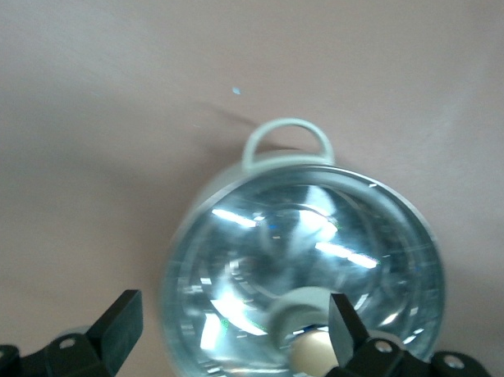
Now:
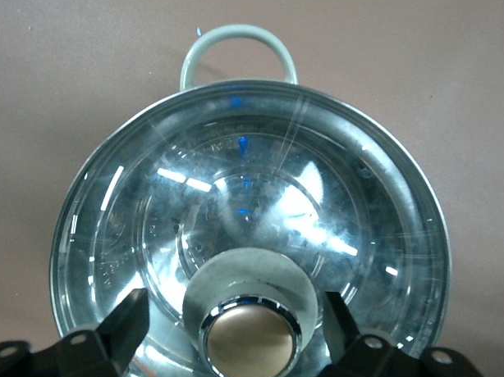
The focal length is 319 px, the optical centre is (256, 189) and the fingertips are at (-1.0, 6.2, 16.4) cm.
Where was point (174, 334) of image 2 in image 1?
[245, 346]
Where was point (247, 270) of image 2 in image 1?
[310, 306]
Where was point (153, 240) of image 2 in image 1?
[214, 268]
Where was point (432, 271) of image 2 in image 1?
[431, 277]
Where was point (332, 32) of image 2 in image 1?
[347, 87]
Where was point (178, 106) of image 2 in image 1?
[244, 183]
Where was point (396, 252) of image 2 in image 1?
[404, 262]
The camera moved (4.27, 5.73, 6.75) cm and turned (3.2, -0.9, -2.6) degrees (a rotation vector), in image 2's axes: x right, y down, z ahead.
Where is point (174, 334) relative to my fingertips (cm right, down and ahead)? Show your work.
Same point in image 1: (245, 346)
Lens distortion: small
With the camera's turn undone = (245, 346) rotated by (-3.2, 0.9, 2.6) degrees = (242, 368)
Disparity in x = 242 - 174 = 68 px
Pixels from centre = 242 - 256 = -14 px
Depth = (focal length * move right - pixels from centre * move ahead) / disparity = (319 * 4.27 - (-14) * 6.75) / 68 = (1362.13 - (-94.5)) / 68 = 1456.63 / 68 = 21.4 cm
Right of the camera = (x - centre x) * depth / focal length = (174 - 256) * 21.4 / 319 = -5.5 cm
Down from the camera = (y - centre y) * depth / focal length = (334 - 189) * 21.4 / 319 = 9.7 cm
From the fingertips = (right, down, depth) - fingertips = (-5.5, 9.7, 21.4) - (-1.0, 6.2, 16.4) = (-4.5, 3.5, 5.0) cm
Would closing now pinch that exact spot? no
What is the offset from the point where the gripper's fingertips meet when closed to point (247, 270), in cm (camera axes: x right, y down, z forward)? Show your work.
Same point in image 1: (310, 306)
Lens distortion: small
With the camera's turn undone = (310, 306) rotated by (-3.2, 0.9, 2.6) degrees = (311, 330)
Disparity in x = 311 - 247 = 64 px
Pixels from centre = 311 - 256 = 55 px
Depth = (focal length * move right - pixels from centre * move ahead) / disparity = (319 * 4.27 - 55 * 6.75) / 64 = (1362.13 - 371.25) / 64 = 990.88 / 64 = 15.5 cm
Right of the camera = (x - centre x) * depth / focal length = (247 - 256) * 15.5 / 319 = -0.4 cm
Down from the camera = (y - centre y) * depth / focal length = (270 - 189) * 15.5 / 319 = 3.9 cm
From the fingertips = (right, down, depth) - fingertips = (-0.4, 3.9, 15.5) - (-1.0, 6.2, 16.4) = (0.6, -2.3, -0.9) cm
Would closing now pinch that exact spot? no
